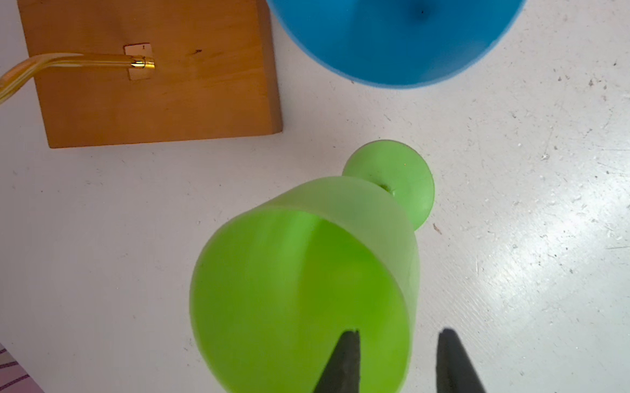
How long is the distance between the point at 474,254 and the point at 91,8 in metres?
0.352

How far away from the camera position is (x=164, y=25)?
0.971 ft

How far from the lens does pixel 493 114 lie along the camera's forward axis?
238 mm

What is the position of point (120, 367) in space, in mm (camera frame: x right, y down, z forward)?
(-188, 159, 446)

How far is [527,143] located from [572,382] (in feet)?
0.602

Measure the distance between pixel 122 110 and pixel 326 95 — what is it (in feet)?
0.554

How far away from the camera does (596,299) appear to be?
0.244 meters

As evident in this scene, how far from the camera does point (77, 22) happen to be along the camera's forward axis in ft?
1.065

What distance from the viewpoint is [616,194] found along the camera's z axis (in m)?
0.220

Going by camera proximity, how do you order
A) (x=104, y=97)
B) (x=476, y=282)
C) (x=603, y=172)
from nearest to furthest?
(x=603, y=172) < (x=476, y=282) < (x=104, y=97)

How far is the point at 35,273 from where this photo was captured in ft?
1.486

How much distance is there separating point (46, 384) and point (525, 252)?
51.6 cm

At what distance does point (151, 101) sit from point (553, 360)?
372 mm

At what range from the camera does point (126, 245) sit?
15.71 inches

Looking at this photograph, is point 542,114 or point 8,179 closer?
point 542,114

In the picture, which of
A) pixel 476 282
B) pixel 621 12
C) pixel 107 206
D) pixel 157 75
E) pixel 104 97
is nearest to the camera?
pixel 621 12

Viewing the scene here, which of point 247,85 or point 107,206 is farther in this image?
point 107,206

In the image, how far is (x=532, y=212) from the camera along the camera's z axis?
0.245 meters

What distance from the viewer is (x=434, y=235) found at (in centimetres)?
27.9

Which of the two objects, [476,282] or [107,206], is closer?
[476,282]

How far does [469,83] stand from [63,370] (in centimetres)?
49.9

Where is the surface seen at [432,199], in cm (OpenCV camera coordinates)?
(9.2, 0.2, 27.2)

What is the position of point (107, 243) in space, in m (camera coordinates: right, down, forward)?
(-0.190, 0.038, 0.407)
